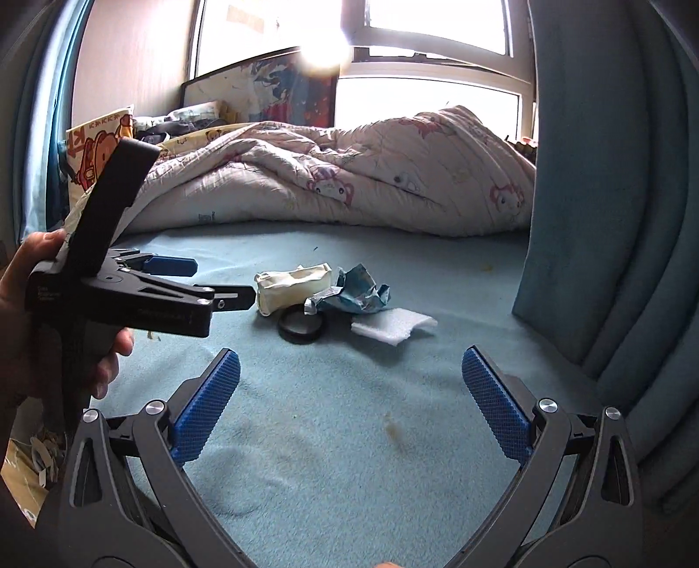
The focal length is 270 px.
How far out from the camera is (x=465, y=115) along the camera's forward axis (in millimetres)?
420

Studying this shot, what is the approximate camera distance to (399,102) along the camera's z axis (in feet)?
2.26

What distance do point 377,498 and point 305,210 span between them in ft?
1.67

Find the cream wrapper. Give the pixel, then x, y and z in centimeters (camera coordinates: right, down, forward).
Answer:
[292, 289], at (-6.2, 1.3, 28.1)

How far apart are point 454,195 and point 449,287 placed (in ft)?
0.60

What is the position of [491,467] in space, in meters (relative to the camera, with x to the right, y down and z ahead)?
(0.098, 0.133, 0.134)

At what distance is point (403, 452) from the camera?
6.06 inches

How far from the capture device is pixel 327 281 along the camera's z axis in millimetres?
293

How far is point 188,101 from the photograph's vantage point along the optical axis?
851 mm

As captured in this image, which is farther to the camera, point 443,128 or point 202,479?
point 443,128

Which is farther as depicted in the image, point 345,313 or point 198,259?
point 198,259

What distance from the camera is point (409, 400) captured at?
19.5 cm

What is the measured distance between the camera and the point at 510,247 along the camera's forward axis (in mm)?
480

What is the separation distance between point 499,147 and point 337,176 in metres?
0.32

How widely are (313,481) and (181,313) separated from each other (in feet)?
0.42

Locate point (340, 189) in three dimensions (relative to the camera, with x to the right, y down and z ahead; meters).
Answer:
(-0.021, -0.171, 0.511)

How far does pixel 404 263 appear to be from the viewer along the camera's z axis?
1.336 feet

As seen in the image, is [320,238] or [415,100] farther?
[415,100]
